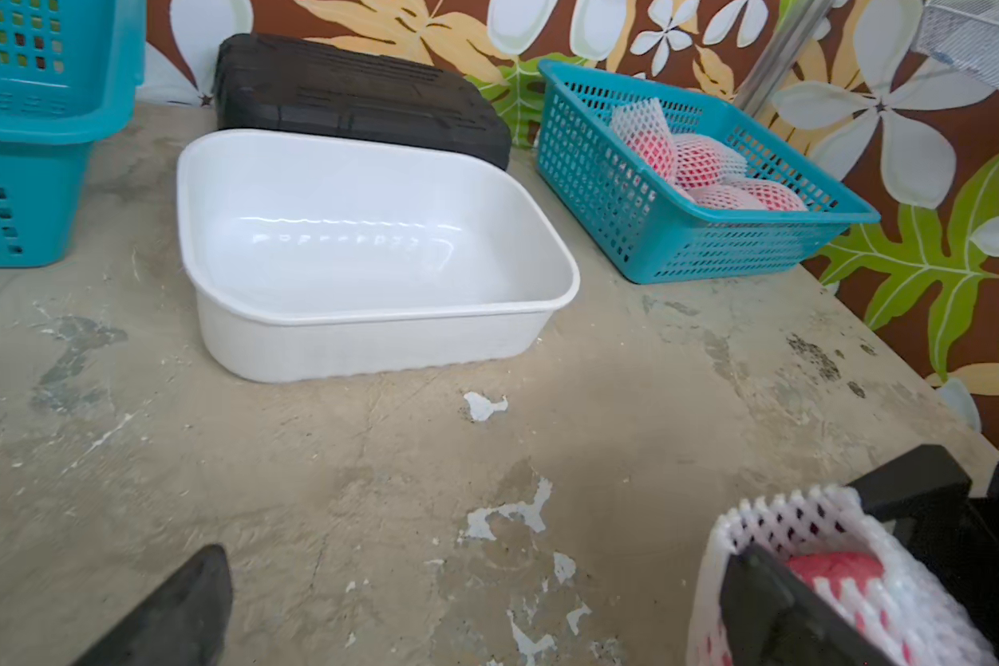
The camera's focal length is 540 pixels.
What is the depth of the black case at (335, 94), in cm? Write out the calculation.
Actual size ≈ 23.9 cm
Opposite edges: (215, 77), (499, 118)
Size in the image = √((499 − 215)² + (118 − 77)²) = 287 px
Depth = focal length × actual size ÷ size in the image = 540 × 23.9 ÷ 287 = 45.0 cm
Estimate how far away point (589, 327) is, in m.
0.440
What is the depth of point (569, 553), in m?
0.290
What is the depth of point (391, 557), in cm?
25.6
